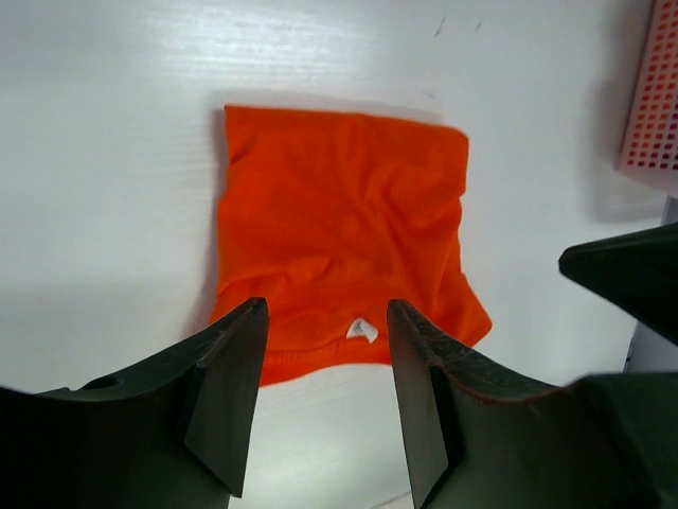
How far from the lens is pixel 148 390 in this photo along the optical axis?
66mm

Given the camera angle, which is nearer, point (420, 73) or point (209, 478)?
point (209, 478)

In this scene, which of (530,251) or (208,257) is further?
(530,251)

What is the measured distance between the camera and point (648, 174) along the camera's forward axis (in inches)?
18.74

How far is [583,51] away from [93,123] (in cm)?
46.9

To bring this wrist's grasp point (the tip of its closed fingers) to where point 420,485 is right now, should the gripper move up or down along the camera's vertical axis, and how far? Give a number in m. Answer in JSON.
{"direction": "down", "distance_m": 0.035}

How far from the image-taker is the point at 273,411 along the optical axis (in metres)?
0.377

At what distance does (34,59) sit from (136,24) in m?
0.059

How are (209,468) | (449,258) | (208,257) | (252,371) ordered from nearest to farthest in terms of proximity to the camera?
(209,468), (252,371), (208,257), (449,258)

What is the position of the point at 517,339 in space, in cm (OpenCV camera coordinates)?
(22.3, 10.1, 52.5)

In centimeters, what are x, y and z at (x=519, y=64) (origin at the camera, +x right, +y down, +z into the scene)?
(17.3, -19.1, 40.0)

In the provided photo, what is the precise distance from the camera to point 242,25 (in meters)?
0.276

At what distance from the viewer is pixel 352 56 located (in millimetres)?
318

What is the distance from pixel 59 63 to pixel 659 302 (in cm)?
33.7

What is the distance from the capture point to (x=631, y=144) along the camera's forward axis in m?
0.493

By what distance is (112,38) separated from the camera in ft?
0.803

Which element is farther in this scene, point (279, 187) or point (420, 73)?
point (420, 73)

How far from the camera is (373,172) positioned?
31.6cm

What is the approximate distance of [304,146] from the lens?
287mm

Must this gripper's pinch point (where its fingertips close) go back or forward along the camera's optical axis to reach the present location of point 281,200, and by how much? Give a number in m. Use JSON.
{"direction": "forward", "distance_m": 0.148}

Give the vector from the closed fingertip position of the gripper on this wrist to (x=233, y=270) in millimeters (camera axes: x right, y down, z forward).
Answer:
(-71, -9, 143)

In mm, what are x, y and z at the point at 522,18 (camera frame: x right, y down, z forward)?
(170, -227, 386)

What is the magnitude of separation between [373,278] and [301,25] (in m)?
0.193

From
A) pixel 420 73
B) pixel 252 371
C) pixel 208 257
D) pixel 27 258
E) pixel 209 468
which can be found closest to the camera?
pixel 209 468

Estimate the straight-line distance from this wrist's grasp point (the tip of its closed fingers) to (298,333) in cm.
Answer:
17.2

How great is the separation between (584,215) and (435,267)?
0.911 ft

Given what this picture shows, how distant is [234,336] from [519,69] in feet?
1.354
